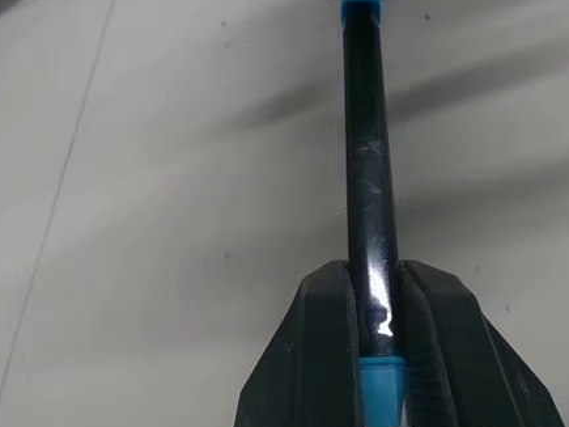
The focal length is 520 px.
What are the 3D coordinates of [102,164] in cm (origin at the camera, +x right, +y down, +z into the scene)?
(-9.1, -2.4, 26.8)

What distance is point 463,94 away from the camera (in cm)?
17.0

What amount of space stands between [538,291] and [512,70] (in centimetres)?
7.6

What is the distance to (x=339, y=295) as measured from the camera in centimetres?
7.9

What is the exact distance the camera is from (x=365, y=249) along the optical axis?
3.82 inches

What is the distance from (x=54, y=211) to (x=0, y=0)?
0.291 m

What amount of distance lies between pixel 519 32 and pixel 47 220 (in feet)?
0.766

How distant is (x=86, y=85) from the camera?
0.316 meters

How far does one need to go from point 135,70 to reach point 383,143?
0.222 meters

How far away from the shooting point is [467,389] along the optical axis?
0.061 metres

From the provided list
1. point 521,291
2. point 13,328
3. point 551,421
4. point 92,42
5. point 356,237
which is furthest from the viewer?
point 92,42

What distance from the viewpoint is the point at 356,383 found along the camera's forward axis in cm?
6.3

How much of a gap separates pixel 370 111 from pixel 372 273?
0.037m

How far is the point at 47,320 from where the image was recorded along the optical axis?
0.236 m

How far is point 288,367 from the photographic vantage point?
69 millimetres

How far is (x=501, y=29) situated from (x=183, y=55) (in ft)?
0.533

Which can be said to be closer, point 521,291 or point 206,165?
point 521,291

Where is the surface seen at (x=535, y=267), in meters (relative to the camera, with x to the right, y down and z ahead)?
(0.067, 0.015, 0.133)

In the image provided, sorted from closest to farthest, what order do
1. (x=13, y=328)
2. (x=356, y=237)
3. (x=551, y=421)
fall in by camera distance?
(x=551, y=421), (x=356, y=237), (x=13, y=328)

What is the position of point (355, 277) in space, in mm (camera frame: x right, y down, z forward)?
(13, 12, 95)

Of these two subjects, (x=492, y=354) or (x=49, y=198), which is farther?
(x=49, y=198)

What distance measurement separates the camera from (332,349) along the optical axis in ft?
0.224

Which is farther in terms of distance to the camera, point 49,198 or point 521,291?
point 49,198
